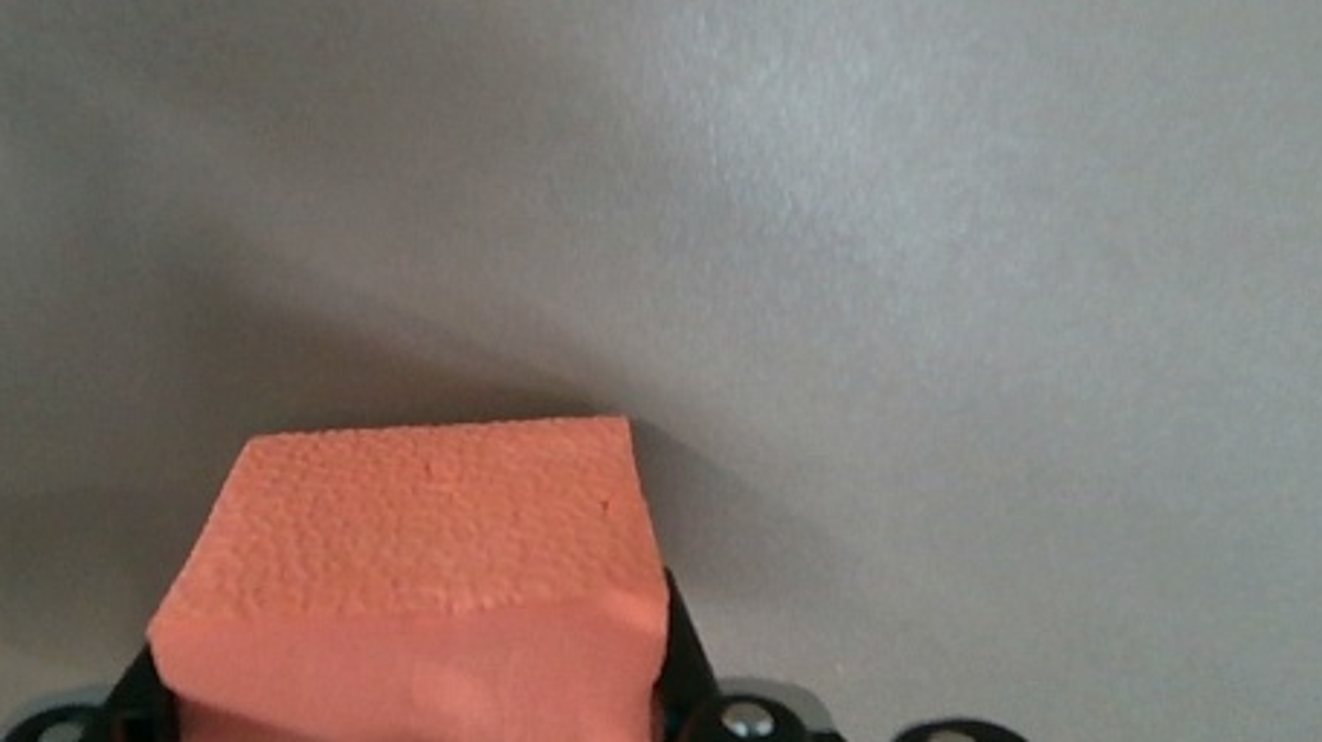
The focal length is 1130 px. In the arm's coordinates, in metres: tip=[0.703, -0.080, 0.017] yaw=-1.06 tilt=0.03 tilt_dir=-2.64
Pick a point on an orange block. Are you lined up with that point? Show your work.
Orange block: at (413, 601)
Going straight down, the gripper lands at: (437, 650)
Offset right in the image ≈ 0.000 m
Offset up in the image ≈ 0.024 m
Image right, in the arm's axes = (cos(yaw), sin(yaw)) = (cos(-1.06), sin(-1.06)) = (0.489, -0.872)
Image up, in the arm's axes = (-sin(yaw), cos(yaw)) = (0.872, 0.489)
Move = offset right × image right + offset up × image up = 0.000 × (0.489, -0.872) + 0.024 × (0.872, 0.489) = (0.021, 0.012) m
Target = tip + move = (0.703, -0.080) + (0.021, 0.012) = (0.724, -0.068) m
Length of the move = √(0.021² + 0.012²) = 0.024 m
Lined up (within 0.02 m)? 0.024 ≥ 0.02, so no
